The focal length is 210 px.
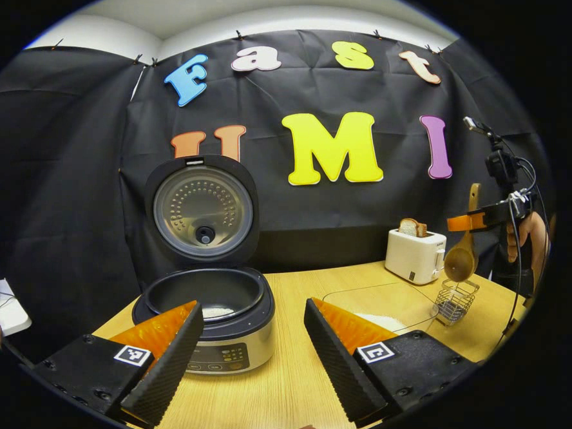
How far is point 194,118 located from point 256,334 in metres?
0.853

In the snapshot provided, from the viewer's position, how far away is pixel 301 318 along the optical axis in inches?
15.49

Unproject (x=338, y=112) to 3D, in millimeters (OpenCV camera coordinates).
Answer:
(196, -402, 619)

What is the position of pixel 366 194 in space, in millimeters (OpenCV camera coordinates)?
(273, -75, 653)

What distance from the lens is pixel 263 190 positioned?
672 mm

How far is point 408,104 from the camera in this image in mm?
579

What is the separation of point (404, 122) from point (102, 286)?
55.18 inches

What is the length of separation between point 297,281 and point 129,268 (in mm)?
716

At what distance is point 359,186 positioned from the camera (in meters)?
0.652

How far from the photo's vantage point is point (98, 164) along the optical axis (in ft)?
1.820

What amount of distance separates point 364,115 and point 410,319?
0.700 m

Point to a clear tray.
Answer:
(383, 305)

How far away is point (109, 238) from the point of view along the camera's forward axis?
60.3 cm

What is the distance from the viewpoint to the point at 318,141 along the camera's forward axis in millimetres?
640

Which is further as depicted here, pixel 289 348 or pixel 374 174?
pixel 374 174

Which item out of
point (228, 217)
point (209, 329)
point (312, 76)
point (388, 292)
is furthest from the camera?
point (312, 76)

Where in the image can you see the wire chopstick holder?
(455, 301)

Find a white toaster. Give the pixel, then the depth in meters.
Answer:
(415, 255), 0.492 meters

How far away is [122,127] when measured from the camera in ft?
2.085

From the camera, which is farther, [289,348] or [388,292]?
[388,292]

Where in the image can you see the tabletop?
[290, 377]
